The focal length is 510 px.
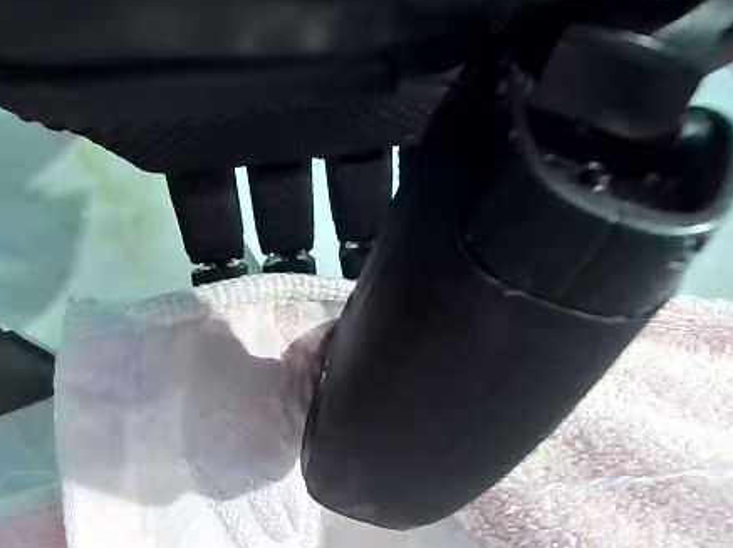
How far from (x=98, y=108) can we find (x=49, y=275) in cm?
21.9

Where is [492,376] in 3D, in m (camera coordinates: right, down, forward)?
(0.015, 0.013, 0.063)

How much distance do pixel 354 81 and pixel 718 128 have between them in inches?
1.49

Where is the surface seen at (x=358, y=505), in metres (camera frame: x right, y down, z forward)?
(-0.002, 0.039, 0.083)

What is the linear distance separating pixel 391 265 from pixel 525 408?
0.086 ft

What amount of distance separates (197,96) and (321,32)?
1.8 centimetres

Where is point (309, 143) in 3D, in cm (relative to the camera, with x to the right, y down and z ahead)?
(-1.0, -2.1, 8.4)

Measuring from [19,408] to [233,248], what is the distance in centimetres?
30.6

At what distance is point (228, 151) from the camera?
83mm

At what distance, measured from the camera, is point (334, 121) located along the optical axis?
76mm

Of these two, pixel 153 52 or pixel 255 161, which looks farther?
pixel 255 161

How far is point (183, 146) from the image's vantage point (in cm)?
8.0

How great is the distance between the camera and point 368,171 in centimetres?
11.4

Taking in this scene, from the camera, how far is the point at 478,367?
0.205 ft

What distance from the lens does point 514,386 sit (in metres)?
0.064

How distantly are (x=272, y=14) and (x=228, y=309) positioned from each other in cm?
7.8

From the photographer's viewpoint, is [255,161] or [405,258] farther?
[255,161]

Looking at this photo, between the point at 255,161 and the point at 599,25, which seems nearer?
the point at 599,25

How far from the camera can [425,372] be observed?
0.065m

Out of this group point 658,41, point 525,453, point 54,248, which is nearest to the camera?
point 658,41

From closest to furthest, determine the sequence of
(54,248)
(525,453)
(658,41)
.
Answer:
1. (658,41)
2. (525,453)
3. (54,248)

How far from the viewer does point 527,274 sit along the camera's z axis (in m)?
0.054

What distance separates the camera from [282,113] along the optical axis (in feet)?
0.234
